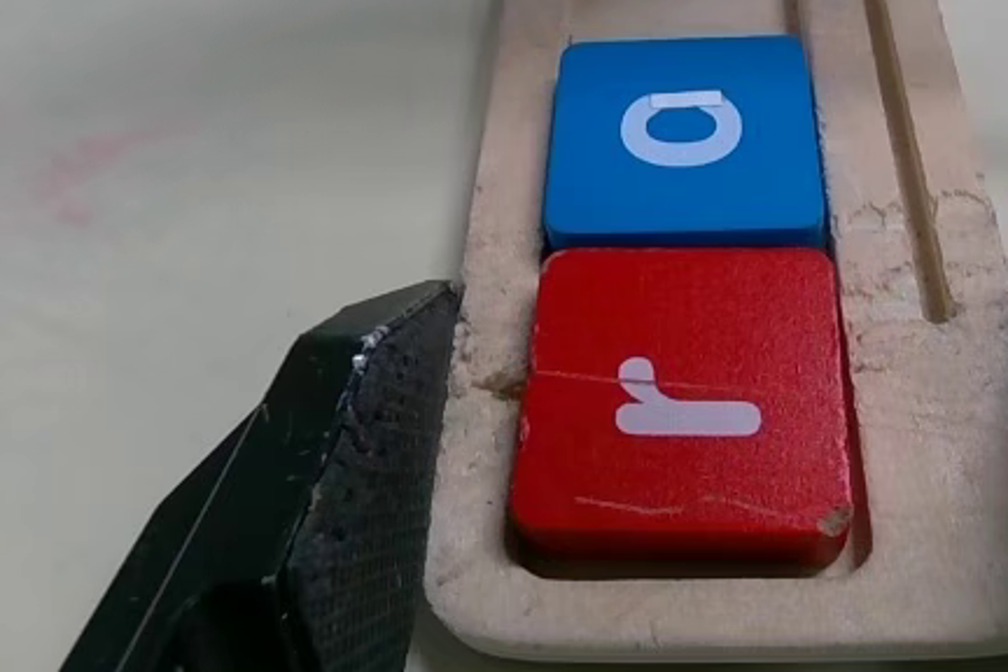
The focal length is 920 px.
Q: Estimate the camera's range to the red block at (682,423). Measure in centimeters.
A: ~8.6cm
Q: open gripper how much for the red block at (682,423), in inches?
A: ~1.2in
